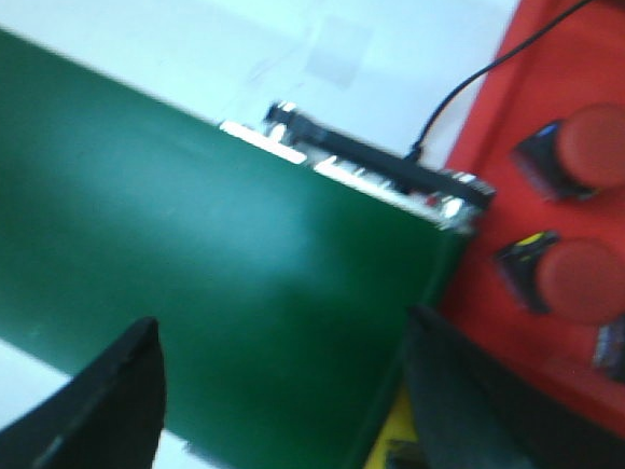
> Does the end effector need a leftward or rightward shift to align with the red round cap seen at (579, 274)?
I'm going with right.
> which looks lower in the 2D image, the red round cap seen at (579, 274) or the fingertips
In the 2D image, the fingertips appear lower than the red round cap seen at (579, 274).
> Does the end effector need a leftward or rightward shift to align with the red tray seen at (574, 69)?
I'm going with right.
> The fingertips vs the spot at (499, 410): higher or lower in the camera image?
In the camera image, the fingertips appear higher than the spot at (499, 410).
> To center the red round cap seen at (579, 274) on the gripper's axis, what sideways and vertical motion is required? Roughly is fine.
The gripper should go 12 centimetres to the right and 3 centimetres down.
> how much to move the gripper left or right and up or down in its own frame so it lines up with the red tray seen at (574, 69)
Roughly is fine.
To line the gripper up with the red tray seen at (574, 69) in its own frame, it should move 17 centimetres to the right and 4 centimetres up.
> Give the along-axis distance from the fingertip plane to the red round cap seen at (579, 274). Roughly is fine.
10 centimetres from the fingertips.
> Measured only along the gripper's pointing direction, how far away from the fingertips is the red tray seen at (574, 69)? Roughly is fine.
Still 21 centimetres.
